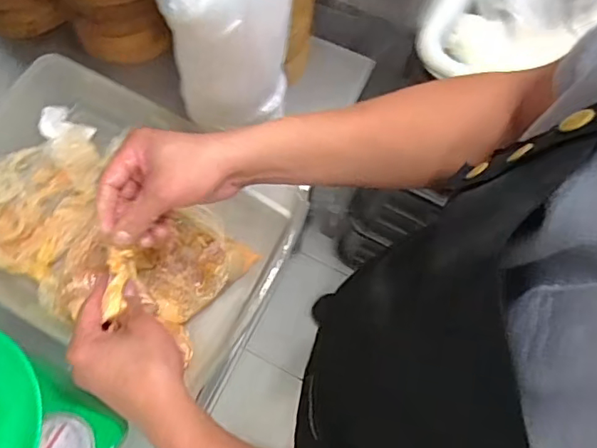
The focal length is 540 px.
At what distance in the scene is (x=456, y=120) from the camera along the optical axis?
1.373 feet

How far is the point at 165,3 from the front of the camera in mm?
350

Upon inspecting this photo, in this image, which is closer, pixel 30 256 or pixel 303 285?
pixel 30 256

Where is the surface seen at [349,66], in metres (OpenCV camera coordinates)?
(0.065, -0.209, 0.716)

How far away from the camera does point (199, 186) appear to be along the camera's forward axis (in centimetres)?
40.2

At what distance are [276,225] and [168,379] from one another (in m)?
0.281

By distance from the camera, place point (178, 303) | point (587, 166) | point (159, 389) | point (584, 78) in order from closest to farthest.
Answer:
point (587, 166) < point (584, 78) < point (159, 389) < point (178, 303)

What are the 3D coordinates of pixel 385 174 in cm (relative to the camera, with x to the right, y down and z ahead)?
(6.7, -3.9, 43.6)

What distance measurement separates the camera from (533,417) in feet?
0.727

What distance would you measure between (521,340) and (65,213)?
503 mm

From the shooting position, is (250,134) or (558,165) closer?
(558,165)

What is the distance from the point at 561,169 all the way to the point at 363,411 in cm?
23.6

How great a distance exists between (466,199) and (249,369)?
126.5cm

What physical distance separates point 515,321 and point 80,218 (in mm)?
475

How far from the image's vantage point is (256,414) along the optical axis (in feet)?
4.867

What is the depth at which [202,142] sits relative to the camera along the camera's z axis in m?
0.404

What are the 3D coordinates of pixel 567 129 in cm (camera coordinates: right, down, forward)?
(13.0, -4.6, 27.7)

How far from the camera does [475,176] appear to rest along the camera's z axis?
13.55 inches

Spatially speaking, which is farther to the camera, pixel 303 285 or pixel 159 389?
pixel 303 285

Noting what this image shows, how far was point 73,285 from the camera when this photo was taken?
0.524 metres

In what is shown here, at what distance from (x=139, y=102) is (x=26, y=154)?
15.1cm

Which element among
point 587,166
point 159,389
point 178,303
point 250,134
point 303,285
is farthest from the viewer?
point 303,285

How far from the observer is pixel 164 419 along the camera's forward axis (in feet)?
1.162
